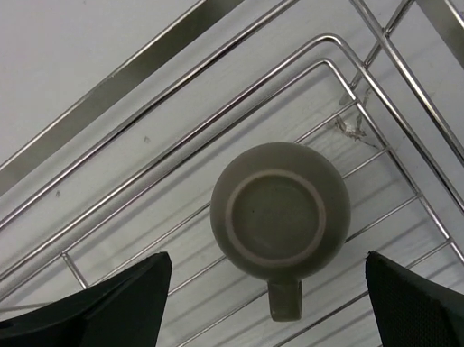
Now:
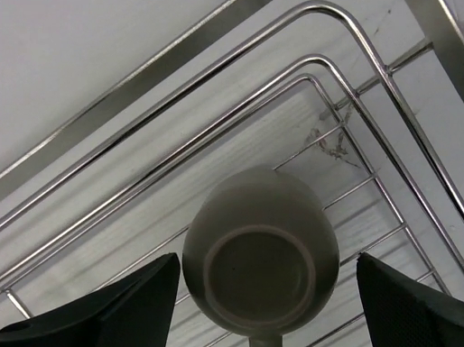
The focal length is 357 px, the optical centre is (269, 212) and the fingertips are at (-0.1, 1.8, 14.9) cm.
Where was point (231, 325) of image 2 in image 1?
[251, 265]
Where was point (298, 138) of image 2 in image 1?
[319, 121]
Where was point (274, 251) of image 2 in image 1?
[288, 192]
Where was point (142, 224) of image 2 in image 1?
[179, 203]
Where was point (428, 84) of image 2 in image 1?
[439, 68]
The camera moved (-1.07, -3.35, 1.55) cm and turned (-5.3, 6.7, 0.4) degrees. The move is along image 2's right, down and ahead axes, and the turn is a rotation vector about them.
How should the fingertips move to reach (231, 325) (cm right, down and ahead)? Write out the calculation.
Same point in image 1: (251, 265)
Lens distortion: small
Without the rotation = (251, 265) rotated by (5.3, -6.7, -0.4) degrees = (209, 232)
Parallax in y = 232 - 325 = -93 px
Pixels from centre = 232 - 212 = 20 px
Depth = (focal length * move down - pixels from centre * move ahead) / parallax = (357 * (-3.35) - 20 * 1.55) / (-93) = (-1195.95 - 31) / (-93) = -1226.95 / (-93) = 13.2 cm
Right of the camera = (x - centre x) * depth / focal length = (231 - 269) * 13.2 / 357 = -1.4 cm
Down from the camera = (y - centre y) * depth / focal length = (325 - 212) * 13.2 / 357 = 4.2 cm
Offset = (right, down, depth) - fingertips = (-1.4, 4.2, 13.2) - (-0.1, 1.8, 14.9) = (-1.3, 2.4, -1.7) cm
Between the fingers? maybe
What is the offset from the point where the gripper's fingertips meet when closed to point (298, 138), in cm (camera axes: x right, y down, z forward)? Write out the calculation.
Same point in image 1: (319, 121)
Lens distortion: small
Without the rotation = (319, 121) rotated by (5.3, -6.7, -0.4) degrees = (277, 86)
Parallax in y = 86 - 138 = -52 px
Pixels from centre = 86 - 212 = -126 px
Depth = (focal length * move down - pixels from centre * move ahead) / parallax = (357 * (-3.35) - (-126) * 1.55) / (-52) = (-1195.95 - (-195.3)) / (-52) = -1000.65 / (-52) = 19.2 cm
Right of the camera = (x - centre x) * depth / focal length = (298 - 269) * 19.2 / 357 = 1.6 cm
Down from the camera = (y - centre y) * depth / focal length = (138 - 212) * 19.2 / 357 = -4.0 cm
Offset = (right, down, depth) - fingertips = (1.6, -4.0, 19.2) - (-0.1, 1.8, 14.9) = (1.7, -5.8, 4.3) cm
Between the fingers? no
